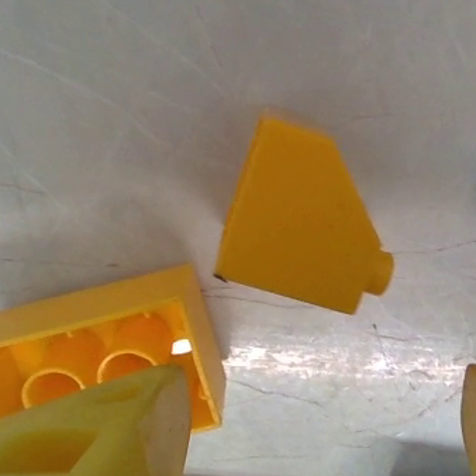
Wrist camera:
Which way could the yellow sloped lego at (302, 216) slide in the image and risk hitting the upturned yellow brick at (90, 345), right or left?
(a) right
(b) left

b

If you covered the right half of this photo with your hand, would most of the upturned yellow brick at (90, 345) still be visible?
(a) yes
(b) no

a

Viewing this photo on a small screen that starts at the top and scrolls down, which of the yellow sloped lego at (302, 216) or the upturned yellow brick at (90, 345) comes into view first?
(a) the upturned yellow brick
(b) the yellow sloped lego

b

